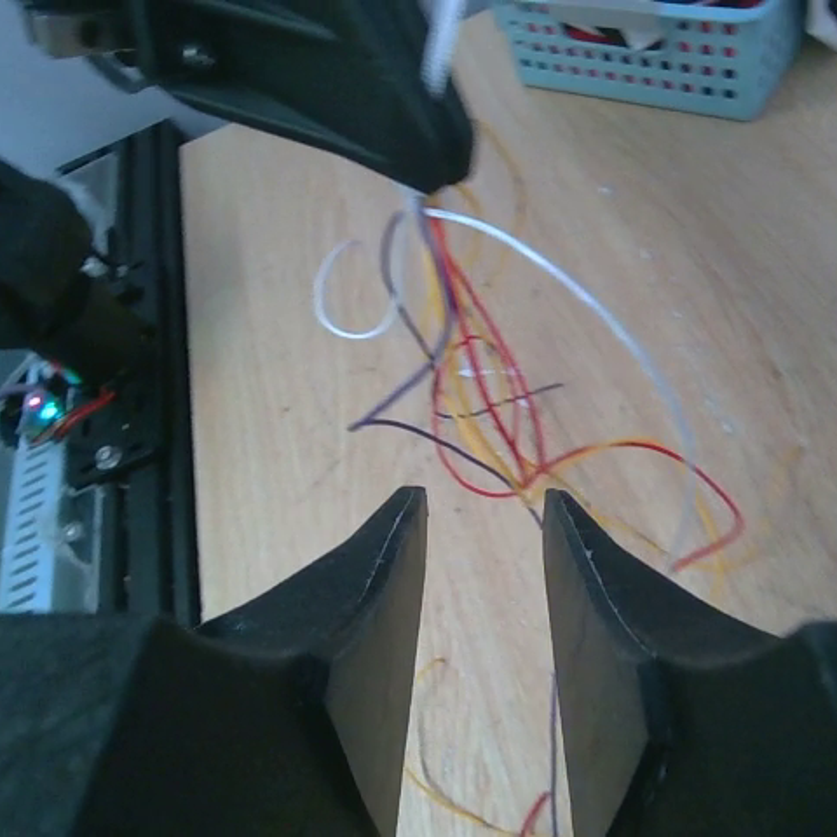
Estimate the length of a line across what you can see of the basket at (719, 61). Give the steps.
Actual size ≈ 20.2 cm
Opposite edges: (515, 60), (792, 60)
Apparent size = 792 − 515 = 277 px
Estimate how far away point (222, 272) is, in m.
0.532
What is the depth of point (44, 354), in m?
0.439
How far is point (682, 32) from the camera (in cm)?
42.5
